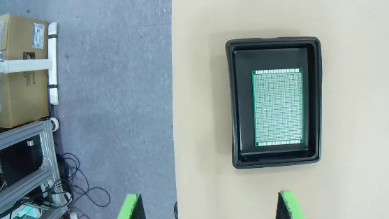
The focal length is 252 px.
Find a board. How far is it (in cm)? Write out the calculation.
Pixel: (278, 107)
Opposite edges: (277, 69), (280, 144)
Apparent size = sqrt((280 - 277)**2 + (144 - 69)**2) = 75 px
Real size ~ 11.9 cm
Depth = focal length * real size / apparent size = 252 * 11.9 / 75 = 40.0 cm
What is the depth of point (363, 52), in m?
0.355
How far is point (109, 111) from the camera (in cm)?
132.4
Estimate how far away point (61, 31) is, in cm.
123.5
